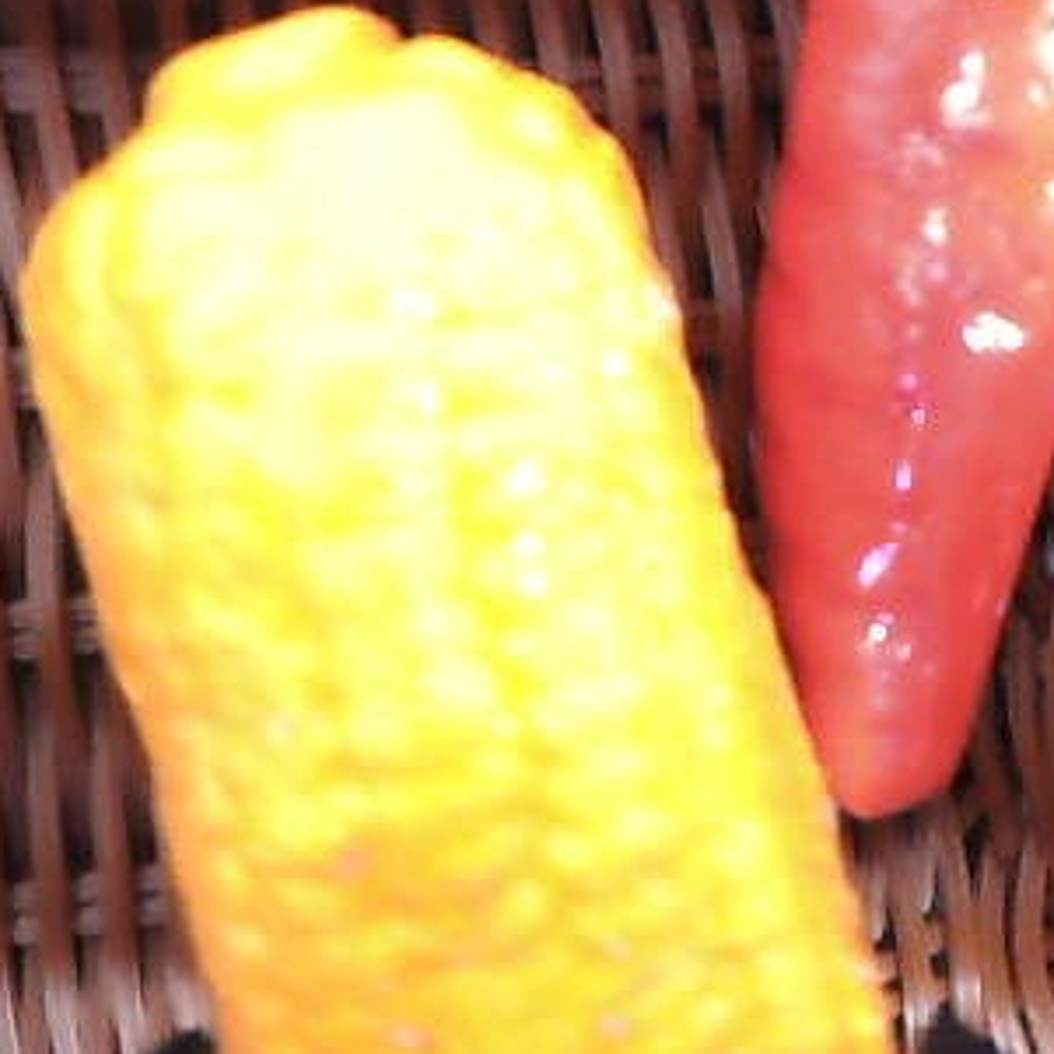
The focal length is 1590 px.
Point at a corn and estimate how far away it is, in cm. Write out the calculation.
Location: (519, 901)
Endpoints: (183, 890), (797, 716)
Apparent span = √((797 - 183)² + (890 - 716)²) = 638 px
Actual span ≈ 4.3 cm
Depth = focal length × actual span / apparent span = 1590 × 4.3 / 638 = 10.7 cm
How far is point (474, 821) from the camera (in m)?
0.097
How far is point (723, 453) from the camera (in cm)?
14.7
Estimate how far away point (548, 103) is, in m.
0.102
